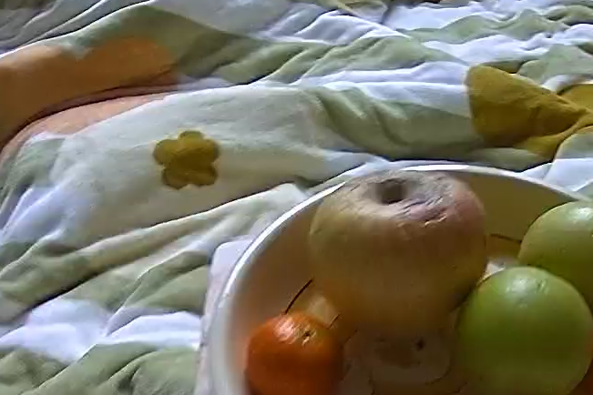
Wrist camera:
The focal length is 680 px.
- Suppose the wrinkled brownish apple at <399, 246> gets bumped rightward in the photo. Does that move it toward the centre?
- No
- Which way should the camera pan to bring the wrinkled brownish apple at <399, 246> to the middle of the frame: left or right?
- Right
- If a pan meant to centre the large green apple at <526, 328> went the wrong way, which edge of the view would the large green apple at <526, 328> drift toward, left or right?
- Right
